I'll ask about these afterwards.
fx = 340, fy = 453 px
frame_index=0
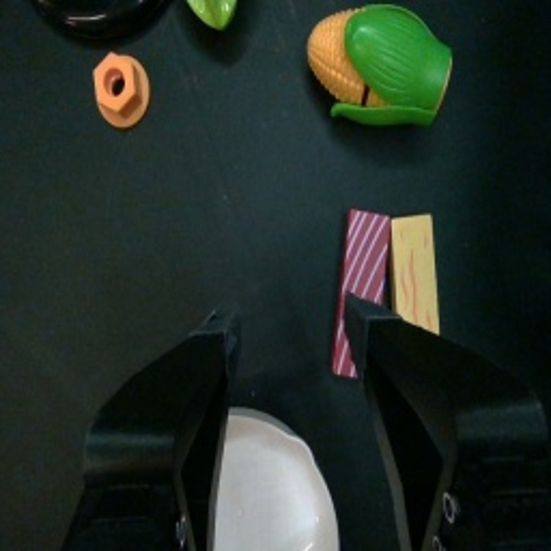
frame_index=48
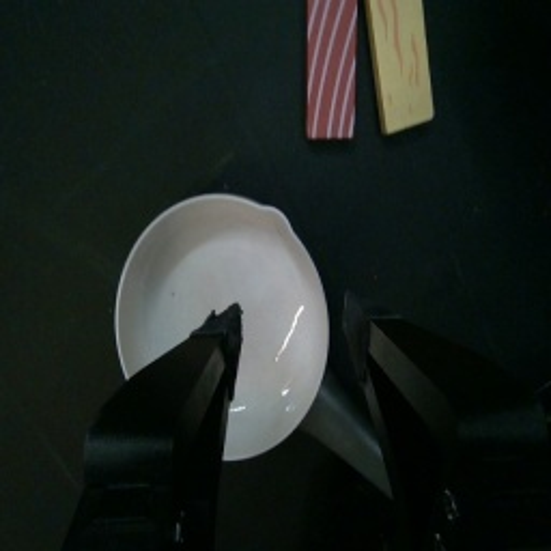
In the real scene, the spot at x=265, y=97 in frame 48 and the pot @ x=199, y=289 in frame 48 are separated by 4 inches, point to point.
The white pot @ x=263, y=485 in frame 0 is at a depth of 8 inches.
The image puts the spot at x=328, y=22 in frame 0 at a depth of 7 inches.
